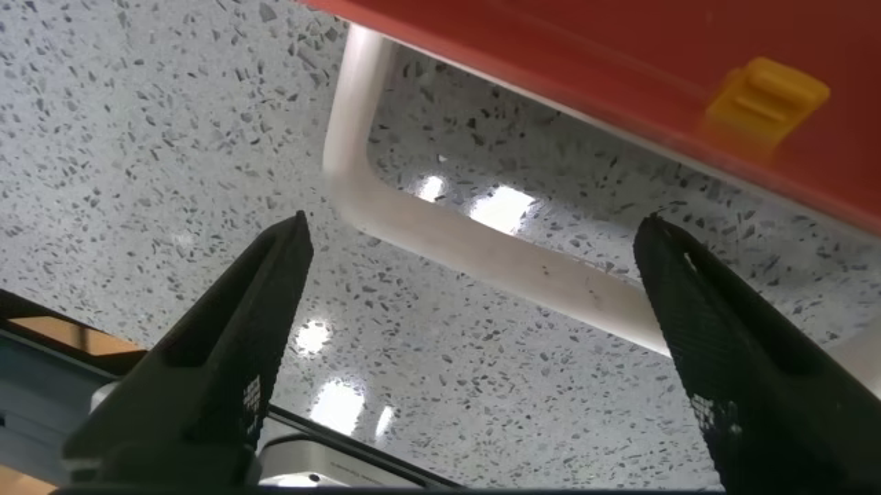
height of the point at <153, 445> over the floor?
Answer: 99 mm
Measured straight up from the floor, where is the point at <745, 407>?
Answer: 70 mm
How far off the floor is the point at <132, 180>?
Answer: 0 mm
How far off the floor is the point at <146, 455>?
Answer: 100 mm
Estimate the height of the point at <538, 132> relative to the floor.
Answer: 0 mm
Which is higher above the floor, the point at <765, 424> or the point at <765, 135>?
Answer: the point at <765, 424>
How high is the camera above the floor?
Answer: 130 mm
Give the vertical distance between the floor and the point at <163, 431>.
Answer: 97 mm
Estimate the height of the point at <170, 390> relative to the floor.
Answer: 90 mm
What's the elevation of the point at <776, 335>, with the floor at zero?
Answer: 61 mm
